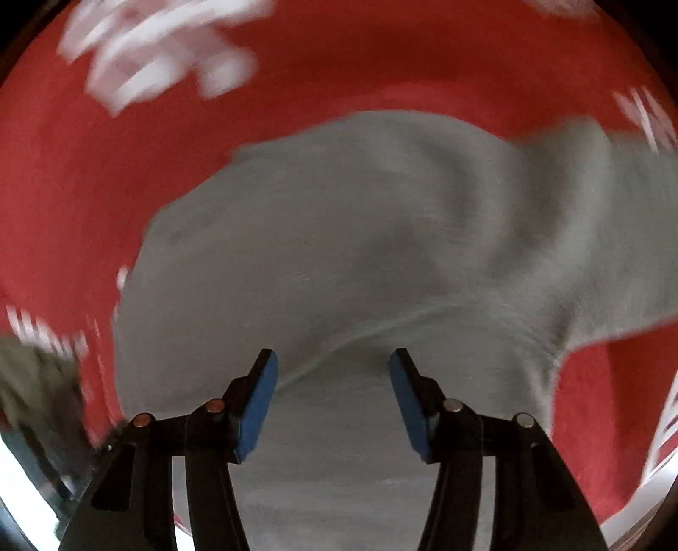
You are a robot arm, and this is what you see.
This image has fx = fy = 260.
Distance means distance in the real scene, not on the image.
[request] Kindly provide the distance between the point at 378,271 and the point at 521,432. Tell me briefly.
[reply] Around 11.7 cm.
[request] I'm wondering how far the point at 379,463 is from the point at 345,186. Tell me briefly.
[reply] roughly 18.7 cm
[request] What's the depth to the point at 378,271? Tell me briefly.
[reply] Looks like 15.5 cm.
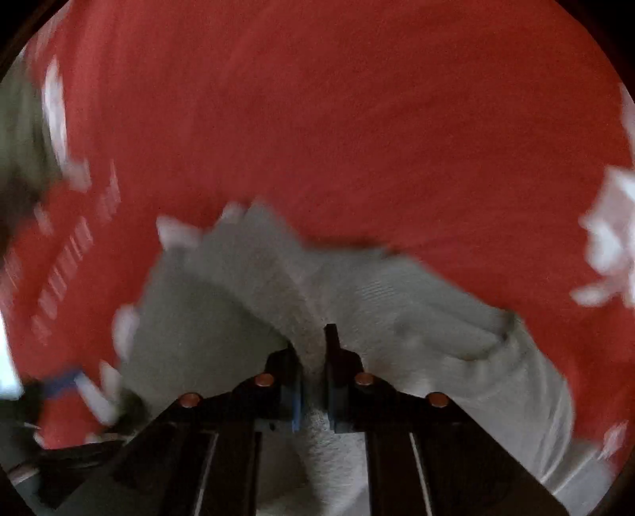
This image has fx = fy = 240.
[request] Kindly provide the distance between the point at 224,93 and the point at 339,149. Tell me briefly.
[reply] Around 9.7 cm.
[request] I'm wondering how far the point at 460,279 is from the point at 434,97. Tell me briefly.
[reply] roughly 16.6 cm
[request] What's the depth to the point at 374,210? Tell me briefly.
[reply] Looks like 18.3 cm.
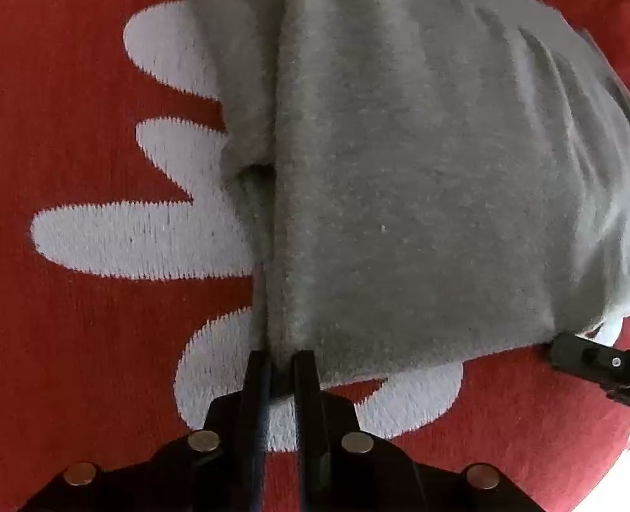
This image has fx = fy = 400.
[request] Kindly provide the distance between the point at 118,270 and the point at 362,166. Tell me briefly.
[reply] Around 10.1 cm.
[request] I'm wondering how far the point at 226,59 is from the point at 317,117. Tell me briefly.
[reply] roughly 4.8 cm
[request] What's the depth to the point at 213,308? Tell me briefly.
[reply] Looks like 13.9 cm.
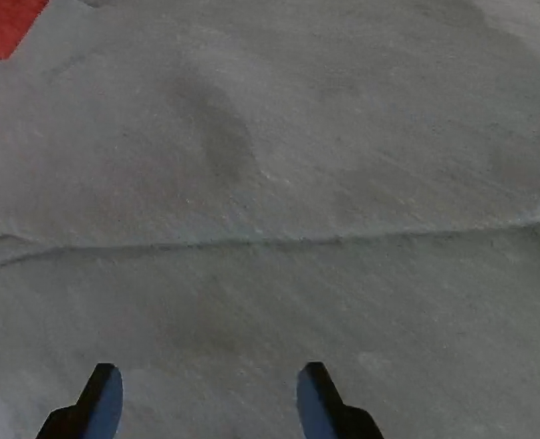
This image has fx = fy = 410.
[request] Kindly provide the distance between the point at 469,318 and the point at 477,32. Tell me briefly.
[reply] Around 11.7 cm.
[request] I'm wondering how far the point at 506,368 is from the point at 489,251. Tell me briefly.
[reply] roughly 4.2 cm
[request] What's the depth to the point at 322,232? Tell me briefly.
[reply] Looks like 15.3 cm.
